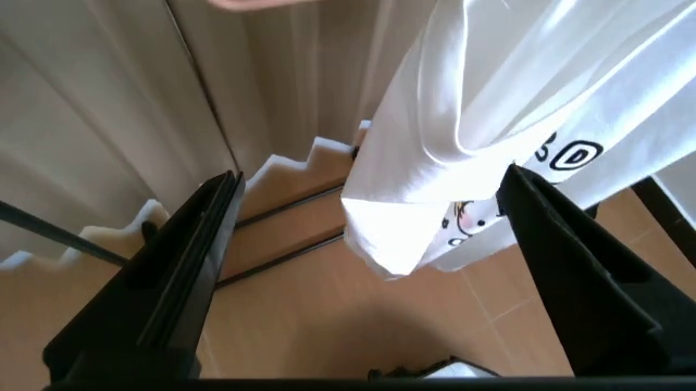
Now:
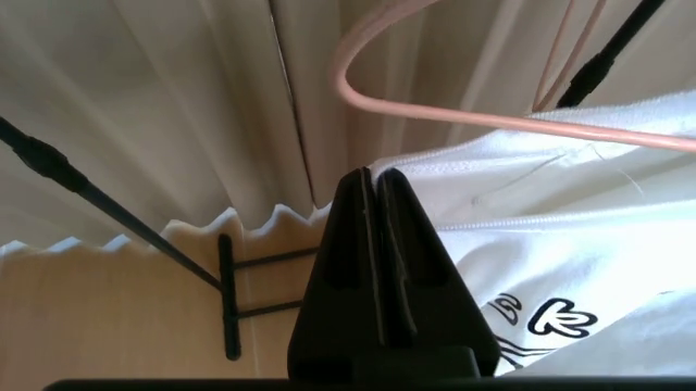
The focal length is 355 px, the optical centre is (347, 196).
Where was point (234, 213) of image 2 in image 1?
[156, 203]
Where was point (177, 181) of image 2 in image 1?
[82, 180]
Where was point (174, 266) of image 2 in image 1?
[102, 274]
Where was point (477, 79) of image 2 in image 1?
[379, 24]
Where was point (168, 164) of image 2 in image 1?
[64, 162]
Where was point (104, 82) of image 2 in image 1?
out of view
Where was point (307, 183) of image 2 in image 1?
[229, 157]
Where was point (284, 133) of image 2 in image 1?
[191, 106]
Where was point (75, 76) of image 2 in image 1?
out of view
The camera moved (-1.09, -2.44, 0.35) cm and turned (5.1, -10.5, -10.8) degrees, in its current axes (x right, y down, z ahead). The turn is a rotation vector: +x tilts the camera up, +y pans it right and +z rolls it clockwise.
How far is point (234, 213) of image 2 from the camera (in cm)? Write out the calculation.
Match in image 1: (156, 203)
Lens distortion: small
With the camera's turn undone = (156, 203) rotated by (-5.1, 10.5, 10.8) degrees = (232, 205)
Disparity in y = 205 - 213 = -8 px, too small to triangulate
Depth by eye ~ 128.4 cm
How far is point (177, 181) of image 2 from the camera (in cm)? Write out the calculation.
Match in image 1: (82, 180)
Lens distortion: small
With the camera's turn undone = (82, 180) rotated by (-5.1, 10.5, 10.8) degrees = (177, 173)
Disparity in y = 173 - 181 = -8 px, too small to triangulate
Depth by eye ~ 95.2 cm
